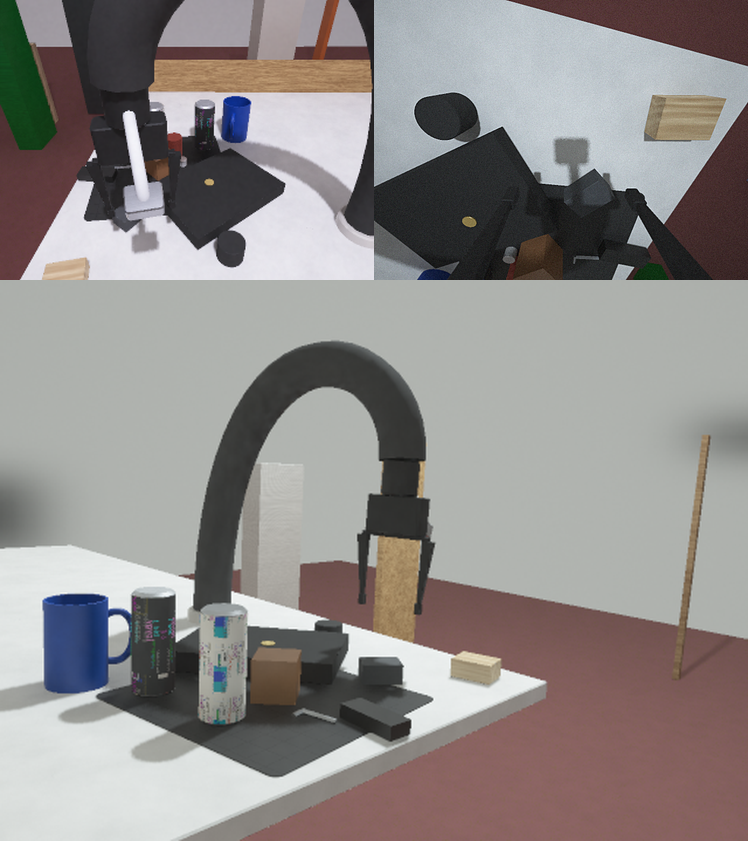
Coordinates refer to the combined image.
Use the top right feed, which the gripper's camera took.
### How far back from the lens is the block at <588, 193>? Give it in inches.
8.2 inches.

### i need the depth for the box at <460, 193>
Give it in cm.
21.1 centimetres.

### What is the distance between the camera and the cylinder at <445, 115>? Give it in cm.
16.3 centimetres.

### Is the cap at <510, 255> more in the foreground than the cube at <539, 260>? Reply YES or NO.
NO.

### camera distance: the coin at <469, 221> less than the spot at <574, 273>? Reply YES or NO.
YES.

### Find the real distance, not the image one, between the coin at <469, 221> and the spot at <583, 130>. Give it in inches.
8.3 inches.

